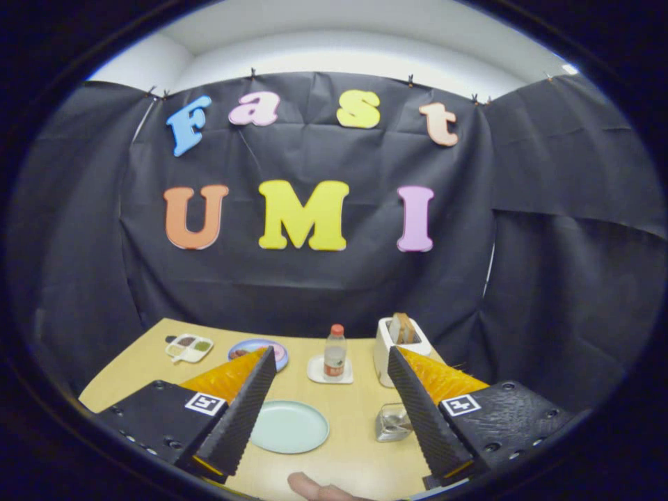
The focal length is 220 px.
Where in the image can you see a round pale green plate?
(290,426)

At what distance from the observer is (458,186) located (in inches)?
32.82

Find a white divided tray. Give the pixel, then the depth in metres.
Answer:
(190,346), 0.598 metres

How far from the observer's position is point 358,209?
849 millimetres

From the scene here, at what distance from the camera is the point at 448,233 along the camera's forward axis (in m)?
0.869

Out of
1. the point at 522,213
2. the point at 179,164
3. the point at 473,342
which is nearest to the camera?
the point at 522,213

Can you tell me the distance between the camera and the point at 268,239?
0.841m

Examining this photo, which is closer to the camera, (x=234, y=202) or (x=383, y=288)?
(x=234, y=202)

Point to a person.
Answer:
(315, 489)

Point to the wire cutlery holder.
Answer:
(392, 423)

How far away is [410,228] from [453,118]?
70.0 centimetres

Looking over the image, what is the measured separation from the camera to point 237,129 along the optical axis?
757mm

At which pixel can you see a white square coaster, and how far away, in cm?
[316,373], 58.3 cm

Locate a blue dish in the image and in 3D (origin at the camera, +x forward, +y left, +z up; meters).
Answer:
(256, 342), at (0.702, 0.278, -0.375)

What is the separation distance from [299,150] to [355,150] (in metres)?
0.221

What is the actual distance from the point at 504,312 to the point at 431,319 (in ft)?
1.135

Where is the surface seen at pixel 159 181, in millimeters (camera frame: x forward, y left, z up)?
(746, 803, 368)

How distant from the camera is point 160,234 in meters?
0.782

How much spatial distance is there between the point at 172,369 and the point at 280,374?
1.218 ft

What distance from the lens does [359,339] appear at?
79.2 centimetres

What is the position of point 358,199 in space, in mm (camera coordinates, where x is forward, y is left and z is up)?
(843, -92, 226)

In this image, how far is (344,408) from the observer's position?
43.6 cm
